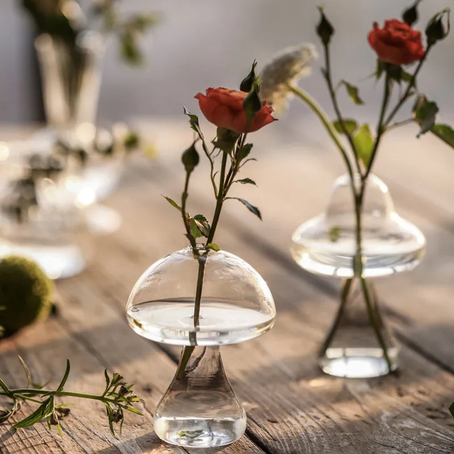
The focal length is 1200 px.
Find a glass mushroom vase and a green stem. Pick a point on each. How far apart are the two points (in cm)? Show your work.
Glass mushroom vase: at (358, 292), depth: about 81.4 cm
Green stem: at (201, 272), depth: about 68.0 cm
Gap in the image plane: about 10.6 cm
Depth gap = 81.4 - 68.0 = 13.4 cm
Straight-line distance = sqrt(gap in the image plane^2 + depth gap^2) = sqrt(10.6^2 + 13.4^2) = 17.1 cm
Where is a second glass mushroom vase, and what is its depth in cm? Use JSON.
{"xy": [200, 327], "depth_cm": 66.2}
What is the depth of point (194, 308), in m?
0.68
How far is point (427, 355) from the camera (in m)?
0.84
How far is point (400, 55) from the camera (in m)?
0.73
